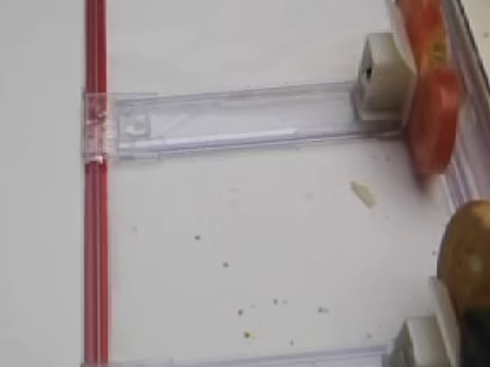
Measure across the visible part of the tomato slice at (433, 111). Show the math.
True size ~ 4.7 cm
Endpoints: (424, 176), (440, 68)
Size in the image = sqrt((440 - 424)**2 + (176 - 68)**2) = 109 px
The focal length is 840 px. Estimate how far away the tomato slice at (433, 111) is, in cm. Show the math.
Distance = focal length * true size / size in the image = 840 * 4.7 / 109 = 36.2 cm
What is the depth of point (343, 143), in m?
0.40
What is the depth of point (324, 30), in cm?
44.1
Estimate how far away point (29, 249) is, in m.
0.37
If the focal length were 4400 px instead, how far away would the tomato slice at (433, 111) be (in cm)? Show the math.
Distance = focal length * true size / size in the image = 4400 * 4.7 / 109 = 189.7 cm
